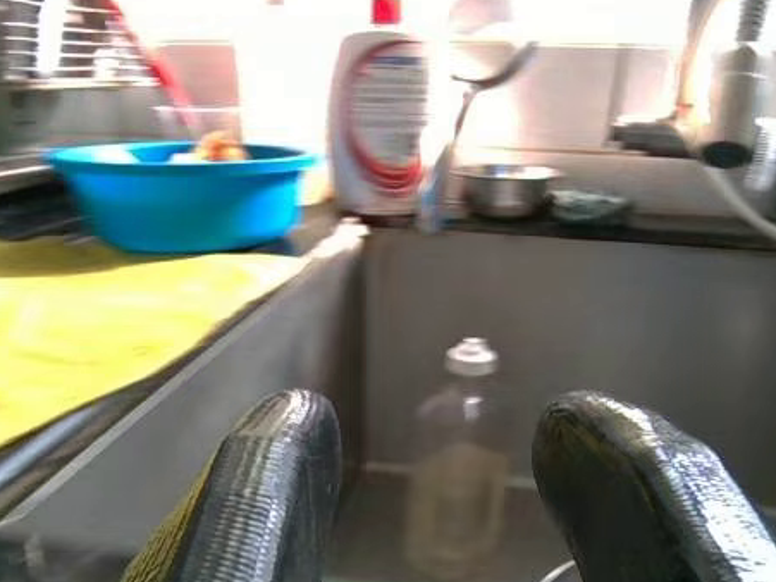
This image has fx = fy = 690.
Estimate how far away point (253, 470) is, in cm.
7.0
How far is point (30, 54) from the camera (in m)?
0.453
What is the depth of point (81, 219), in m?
0.490
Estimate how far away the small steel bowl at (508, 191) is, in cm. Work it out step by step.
Physical span: about 6.3 cm
Edge pixels: (463, 191), (546, 191)
Apparent span = 546 - 463 = 83 px
Depth = focal length * physical span / apparent span = 690 * 6.3 / 83 = 52.4 cm
